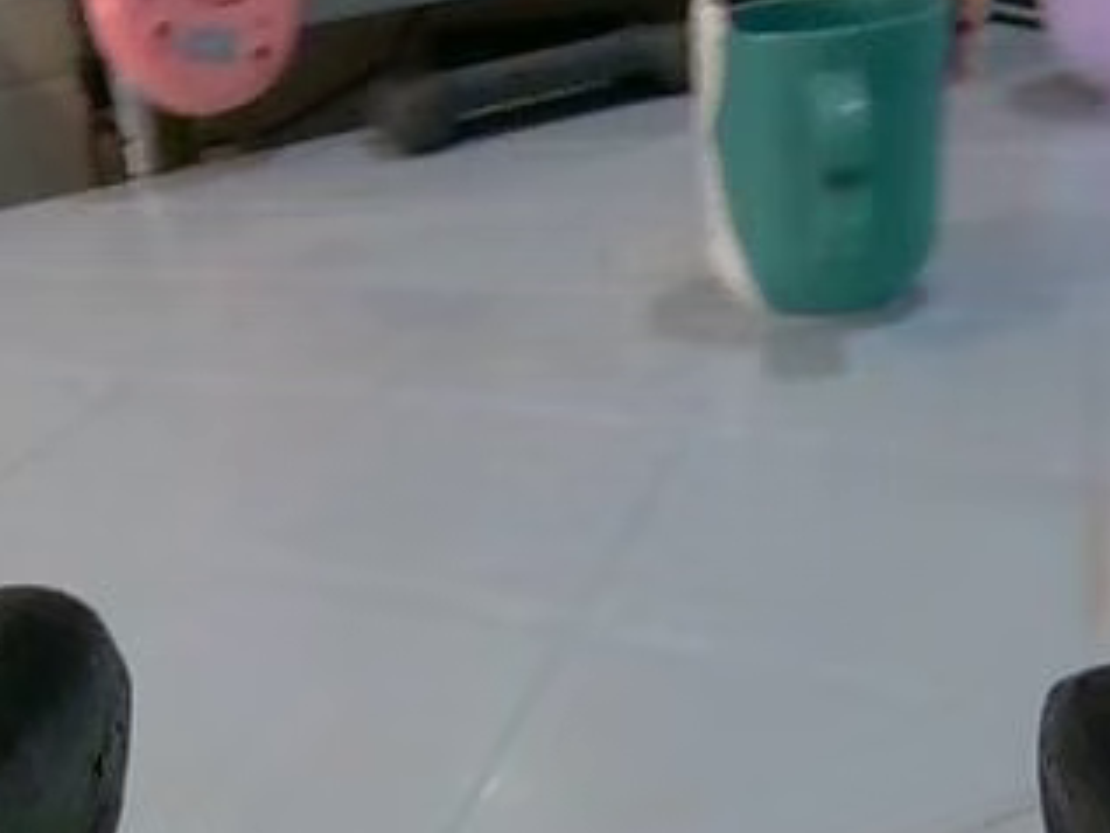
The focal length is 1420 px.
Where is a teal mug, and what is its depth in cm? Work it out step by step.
Position in the image: (817, 85)
Edges: (700, 153), (938, 148)
Size in the image = √((938 − 700)² + (153 − 148)²) = 238 px
Physical size ≈ 7.3 cm
Distance = focal length × physical size / size in the image = 1420 × 7.3 / 238 = 43.6 cm
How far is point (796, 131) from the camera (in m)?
0.42
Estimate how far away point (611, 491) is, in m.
0.38
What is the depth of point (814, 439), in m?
0.39
